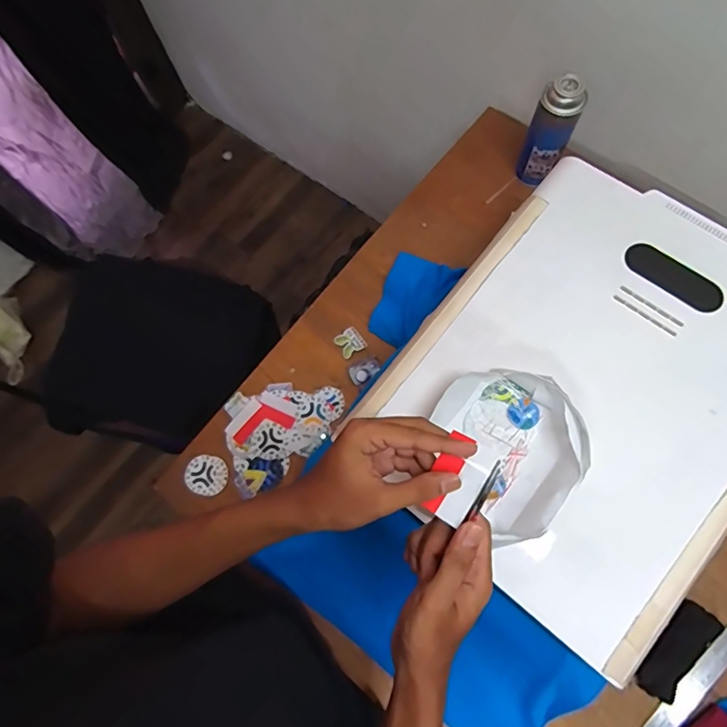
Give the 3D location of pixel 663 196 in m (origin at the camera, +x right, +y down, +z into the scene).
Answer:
(0.390, -0.217, 0.600)

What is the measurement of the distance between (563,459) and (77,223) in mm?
1845

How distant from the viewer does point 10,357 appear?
156.4 cm

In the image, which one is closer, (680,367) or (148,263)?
(680,367)

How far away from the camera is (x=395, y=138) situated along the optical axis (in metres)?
1.784

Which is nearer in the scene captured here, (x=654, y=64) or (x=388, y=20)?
(x=654, y=64)

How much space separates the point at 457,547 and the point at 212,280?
0.926 m

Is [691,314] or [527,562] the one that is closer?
[527,562]

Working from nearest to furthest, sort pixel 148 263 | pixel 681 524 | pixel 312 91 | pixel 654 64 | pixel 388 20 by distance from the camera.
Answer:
pixel 681 524 → pixel 654 64 → pixel 148 263 → pixel 388 20 → pixel 312 91

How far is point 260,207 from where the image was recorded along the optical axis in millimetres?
1721

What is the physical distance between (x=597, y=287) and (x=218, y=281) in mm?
832

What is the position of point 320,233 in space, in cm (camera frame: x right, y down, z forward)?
(-16.0, -48.1, 170.9)

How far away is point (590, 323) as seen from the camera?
0.565m

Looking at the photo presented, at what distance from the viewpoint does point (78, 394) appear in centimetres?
113.5

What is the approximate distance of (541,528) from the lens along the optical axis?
467 millimetres

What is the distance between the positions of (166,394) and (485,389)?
0.861 meters

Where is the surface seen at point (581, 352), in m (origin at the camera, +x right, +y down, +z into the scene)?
(0.263, -0.014, 0.556)

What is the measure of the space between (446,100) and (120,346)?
1.409m

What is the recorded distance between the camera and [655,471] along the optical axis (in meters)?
0.506

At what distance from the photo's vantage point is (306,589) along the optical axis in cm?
67.6

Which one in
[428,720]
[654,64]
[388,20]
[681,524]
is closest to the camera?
[428,720]

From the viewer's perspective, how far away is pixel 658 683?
0.588 m

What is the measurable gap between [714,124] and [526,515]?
0.607 m
